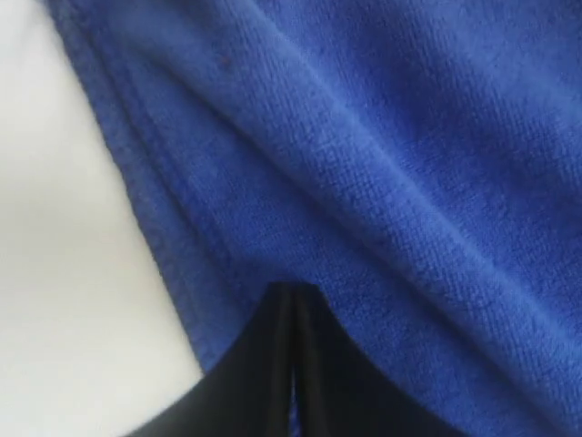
Tell me the distance from the camera to the surface at (302, 277).
=> about 12.6 centimeters
I'm checking: the surface at (173, 147) further than 17 centimeters from the camera? Reply YES or NO.
=> NO
depth from camera for the surface at (325, 55)
=> about 12.7 centimeters
Measure the towel located at (409, 137) to the surface at (428, 185), straight line.
=> about 1.5 centimeters
How far apart, point to point, are the surface at (302, 277) and the surface at (450, 33)?
=> about 7.8 centimeters
Please tell me the depth of the towel located at (409, 137) as seen from the camera.
=> about 12.9 centimeters
